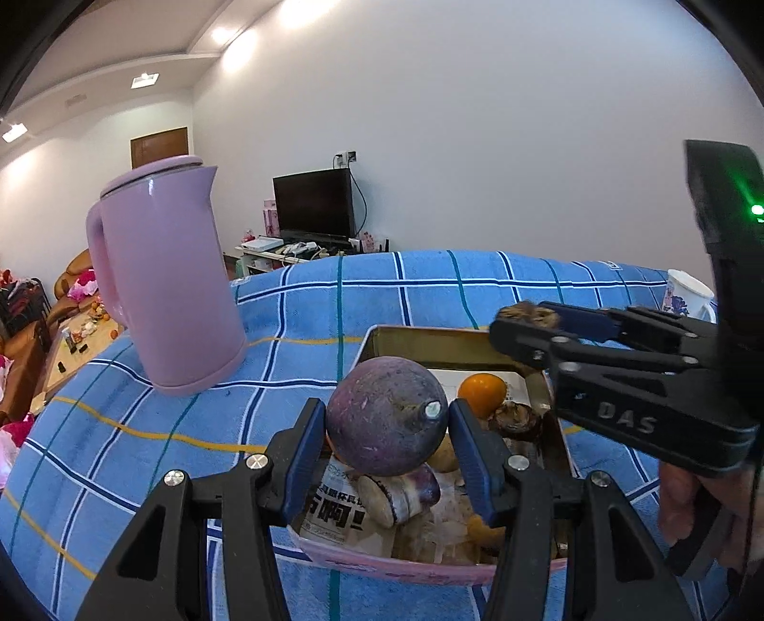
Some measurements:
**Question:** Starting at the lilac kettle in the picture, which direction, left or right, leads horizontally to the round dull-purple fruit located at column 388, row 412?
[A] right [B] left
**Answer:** [A]

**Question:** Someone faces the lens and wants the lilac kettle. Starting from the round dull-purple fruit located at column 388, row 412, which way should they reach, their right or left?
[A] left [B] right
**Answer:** [B]

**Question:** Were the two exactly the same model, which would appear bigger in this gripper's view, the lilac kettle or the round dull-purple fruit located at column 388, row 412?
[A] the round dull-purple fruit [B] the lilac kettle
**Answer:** [A]

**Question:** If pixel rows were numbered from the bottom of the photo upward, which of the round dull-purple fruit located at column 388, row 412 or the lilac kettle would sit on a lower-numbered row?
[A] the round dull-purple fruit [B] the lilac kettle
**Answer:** [A]

